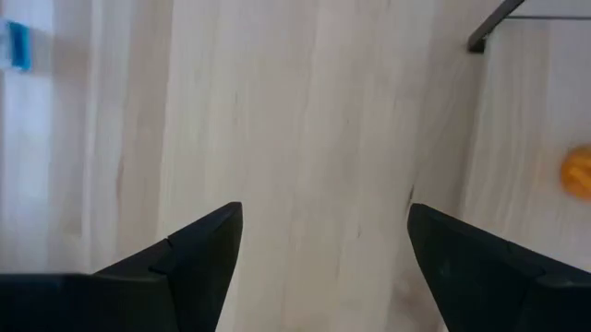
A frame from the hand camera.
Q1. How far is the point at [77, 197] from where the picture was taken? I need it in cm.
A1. Its depth is about 32.8 cm.

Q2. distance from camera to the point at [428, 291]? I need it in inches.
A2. Estimated at 10.0 in.

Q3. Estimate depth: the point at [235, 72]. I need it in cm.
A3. About 27.6 cm.

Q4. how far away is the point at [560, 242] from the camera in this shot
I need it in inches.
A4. About 7.4 in from the camera.

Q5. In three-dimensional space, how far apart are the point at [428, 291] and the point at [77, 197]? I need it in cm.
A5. ~37.1 cm

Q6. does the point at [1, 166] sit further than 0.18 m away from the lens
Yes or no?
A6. Yes

